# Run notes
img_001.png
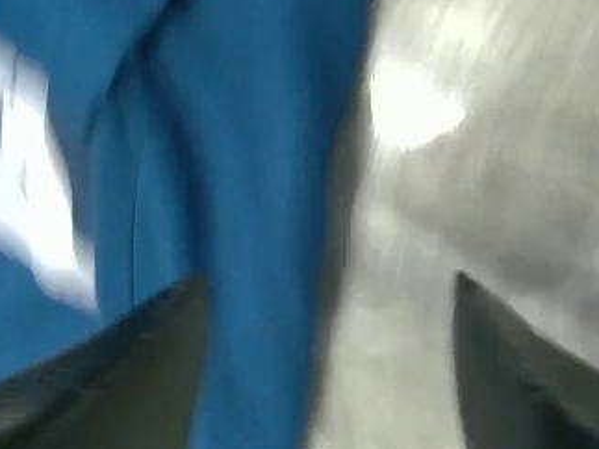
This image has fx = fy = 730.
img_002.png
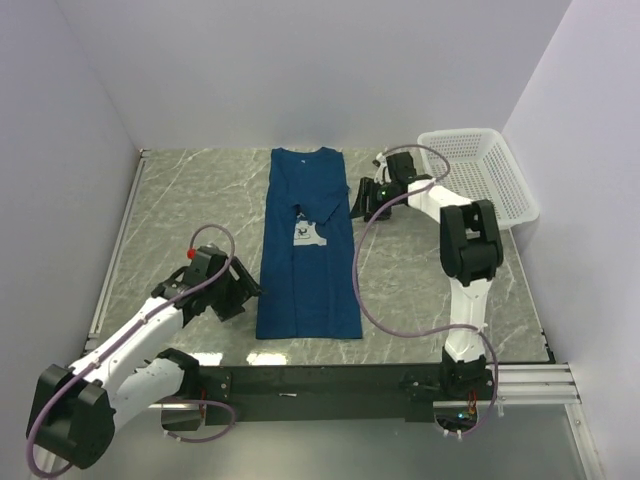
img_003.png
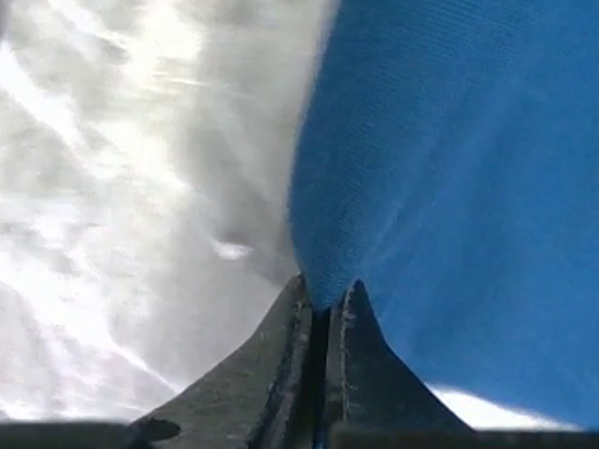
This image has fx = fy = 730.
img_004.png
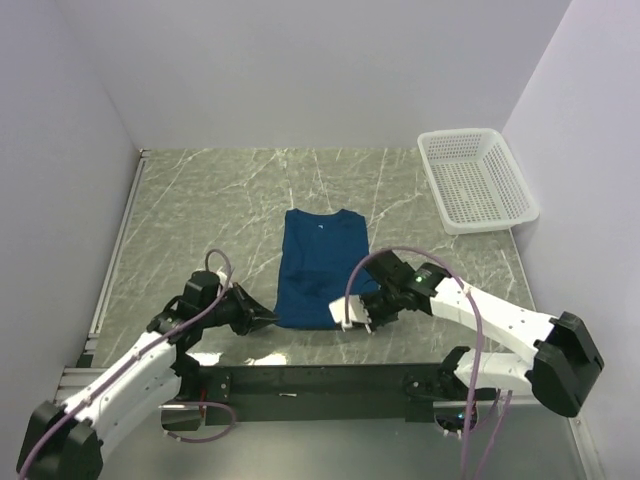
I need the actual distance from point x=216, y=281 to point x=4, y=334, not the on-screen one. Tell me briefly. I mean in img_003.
I get 6.2 centimetres.
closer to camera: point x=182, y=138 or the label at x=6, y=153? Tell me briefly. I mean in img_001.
Point x=182, y=138 is closest.
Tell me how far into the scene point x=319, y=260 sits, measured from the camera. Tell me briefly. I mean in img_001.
Maybe 18.1 centimetres.
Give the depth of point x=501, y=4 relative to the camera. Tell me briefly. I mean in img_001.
13.1 centimetres.
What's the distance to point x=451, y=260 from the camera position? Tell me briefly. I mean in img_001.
The camera is 15.8 centimetres from point x=451, y=260.
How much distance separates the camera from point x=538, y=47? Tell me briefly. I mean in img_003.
Looks like 17.9 centimetres.
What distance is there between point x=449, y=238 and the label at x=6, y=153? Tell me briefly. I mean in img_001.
approx 16.0 centimetres
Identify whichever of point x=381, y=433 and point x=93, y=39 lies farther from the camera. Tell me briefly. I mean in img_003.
Point x=93, y=39 is further away.
